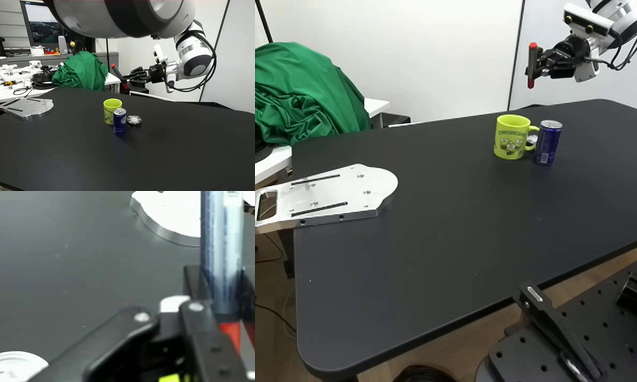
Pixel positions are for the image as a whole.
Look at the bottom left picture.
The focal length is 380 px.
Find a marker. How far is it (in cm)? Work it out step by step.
Pixel: (222, 208)
Opposite edges: (200, 223), (243, 224)
Span in the image = √((243 − 200)² + (224 − 223)²) = 43 px
Physical span ≈ 1.8 cm
Distance = focal length × physical span ÷ span in the image = 380 × 1.8 ÷ 43 = 15.9 cm
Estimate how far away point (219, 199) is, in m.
0.161
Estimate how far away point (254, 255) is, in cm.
63.6
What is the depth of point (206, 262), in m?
0.167
